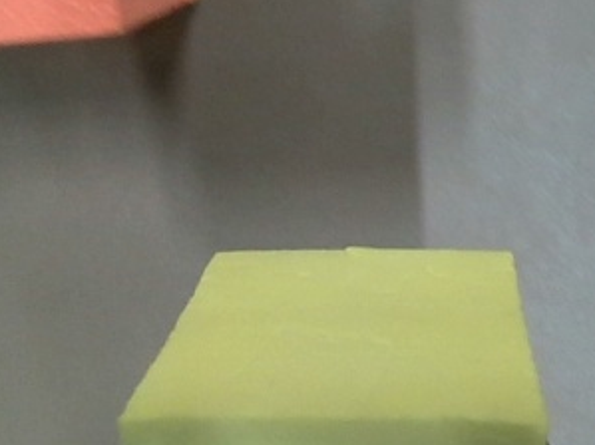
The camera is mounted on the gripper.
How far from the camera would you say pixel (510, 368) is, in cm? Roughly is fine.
Maybe 12 cm.

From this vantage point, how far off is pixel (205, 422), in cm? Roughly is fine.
Pixel (205, 422) sits about 12 cm away.

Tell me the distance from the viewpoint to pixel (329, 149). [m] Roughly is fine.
It's roughly 0.24 m from the lens.

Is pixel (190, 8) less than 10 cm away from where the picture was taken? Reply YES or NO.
NO

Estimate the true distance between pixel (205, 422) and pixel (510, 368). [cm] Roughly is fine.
Approximately 5 cm.

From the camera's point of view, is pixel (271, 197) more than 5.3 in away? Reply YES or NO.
YES

